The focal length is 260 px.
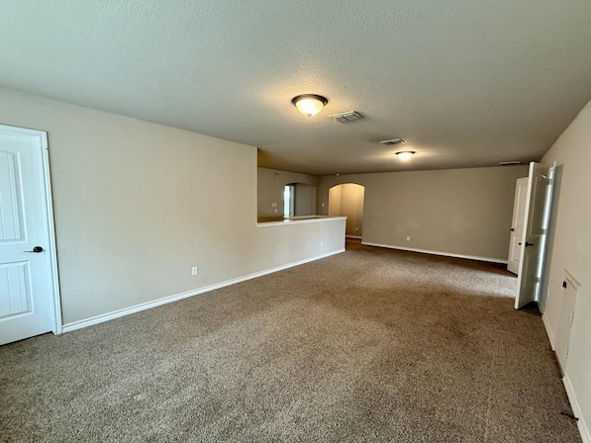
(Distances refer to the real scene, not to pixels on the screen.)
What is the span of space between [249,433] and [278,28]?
239cm

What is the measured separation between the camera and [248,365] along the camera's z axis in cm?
223

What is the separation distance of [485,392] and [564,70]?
2393mm

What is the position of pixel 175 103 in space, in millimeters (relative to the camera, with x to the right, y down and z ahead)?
(-1202, -1182, 2636)

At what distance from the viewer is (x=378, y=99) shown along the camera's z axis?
2.45 metres

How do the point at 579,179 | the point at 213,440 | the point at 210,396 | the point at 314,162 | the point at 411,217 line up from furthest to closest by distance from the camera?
the point at 411,217
the point at 314,162
the point at 579,179
the point at 210,396
the point at 213,440

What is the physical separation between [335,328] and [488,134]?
326 cm

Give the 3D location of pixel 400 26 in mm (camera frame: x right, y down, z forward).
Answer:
(566, -1052, 1425)

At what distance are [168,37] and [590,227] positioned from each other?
3219 mm

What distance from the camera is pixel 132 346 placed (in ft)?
8.19

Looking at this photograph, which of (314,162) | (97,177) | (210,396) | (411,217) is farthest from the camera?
(411,217)

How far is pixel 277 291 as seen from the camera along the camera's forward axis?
13.5 feet

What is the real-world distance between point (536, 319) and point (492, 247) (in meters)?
3.78

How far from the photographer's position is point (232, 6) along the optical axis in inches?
52.0

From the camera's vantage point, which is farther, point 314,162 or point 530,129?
point 314,162

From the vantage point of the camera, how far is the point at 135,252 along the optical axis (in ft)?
10.6

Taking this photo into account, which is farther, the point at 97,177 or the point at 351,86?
the point at 97,177

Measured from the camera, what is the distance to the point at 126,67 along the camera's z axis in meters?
1.95

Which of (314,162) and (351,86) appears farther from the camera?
(314,162)

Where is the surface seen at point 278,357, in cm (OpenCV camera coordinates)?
(-15, 125, 235)

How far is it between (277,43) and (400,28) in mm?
702

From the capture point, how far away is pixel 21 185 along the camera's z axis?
2.51 metres

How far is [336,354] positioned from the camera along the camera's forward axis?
2.41 metres
